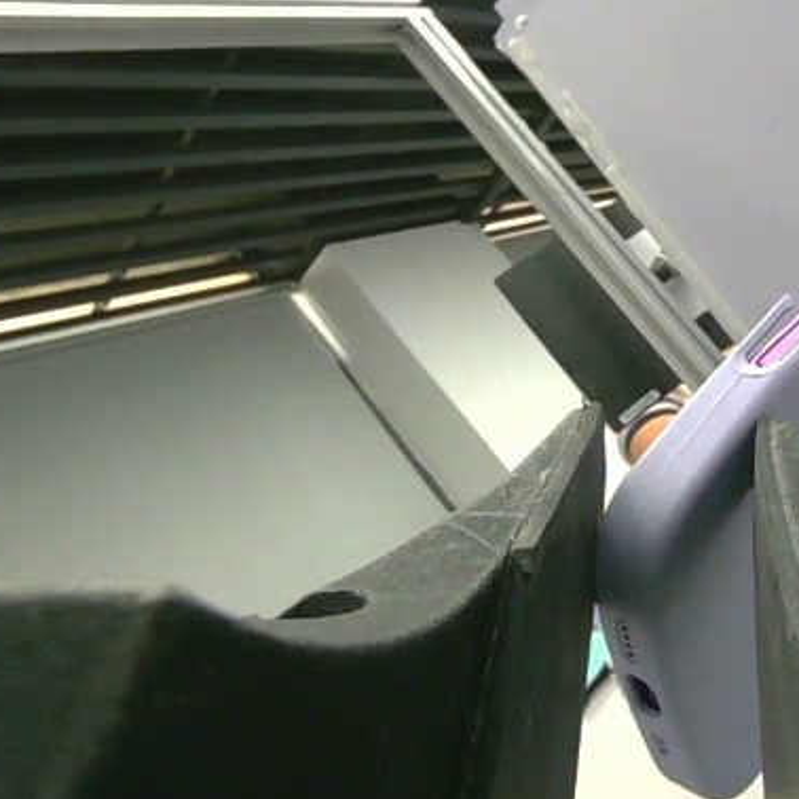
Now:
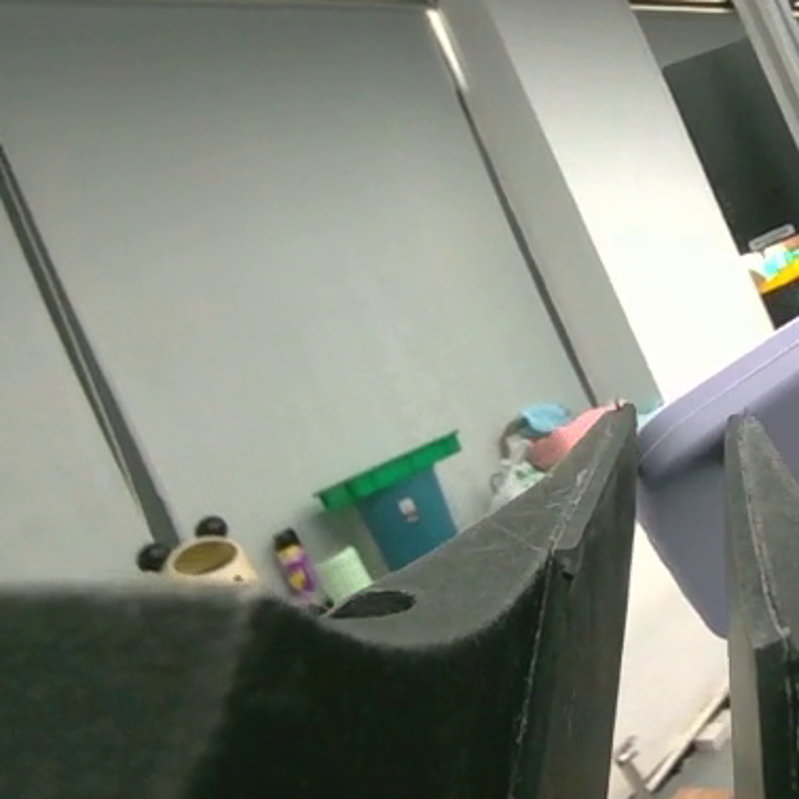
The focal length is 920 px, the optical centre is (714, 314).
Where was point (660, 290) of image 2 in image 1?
hidden
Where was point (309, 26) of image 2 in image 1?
[174, 341]
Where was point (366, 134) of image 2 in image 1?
[254, 429]
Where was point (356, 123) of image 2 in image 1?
[241, 422]
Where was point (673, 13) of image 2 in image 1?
[532, 235]
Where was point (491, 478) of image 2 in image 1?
hidden
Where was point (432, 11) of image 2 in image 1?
[296, 294]
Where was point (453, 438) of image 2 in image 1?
hidden
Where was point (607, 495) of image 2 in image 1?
on the gripper
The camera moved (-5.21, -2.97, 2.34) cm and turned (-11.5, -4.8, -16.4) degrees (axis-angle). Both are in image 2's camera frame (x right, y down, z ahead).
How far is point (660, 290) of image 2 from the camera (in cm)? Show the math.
Same point in image 1: hidden, so can't triangulate
Depth by eye ~ 354.5 cm
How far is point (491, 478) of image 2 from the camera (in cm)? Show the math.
Same point in image 1: hidden, so can't triangulate
Depth by eye ~ 312.5 cm
